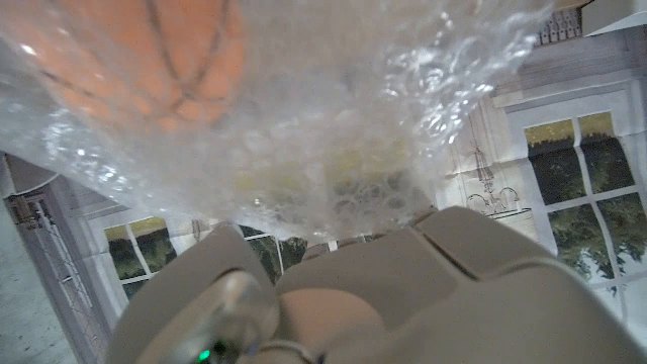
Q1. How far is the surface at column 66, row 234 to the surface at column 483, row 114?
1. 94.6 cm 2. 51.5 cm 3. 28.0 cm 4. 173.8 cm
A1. 1. 94.6 cm

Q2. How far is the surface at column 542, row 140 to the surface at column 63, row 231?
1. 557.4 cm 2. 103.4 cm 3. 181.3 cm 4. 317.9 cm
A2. 2. 103.4 cm

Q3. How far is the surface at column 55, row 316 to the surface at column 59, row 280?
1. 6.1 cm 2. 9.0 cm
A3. 2. 9.0 cm

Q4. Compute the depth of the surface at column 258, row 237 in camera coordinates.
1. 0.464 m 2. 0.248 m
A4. 1. 0.464 m

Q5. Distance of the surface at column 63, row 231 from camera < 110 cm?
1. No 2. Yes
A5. 2. Yes

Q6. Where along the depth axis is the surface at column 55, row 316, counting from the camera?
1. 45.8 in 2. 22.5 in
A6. 2. 22.5 in

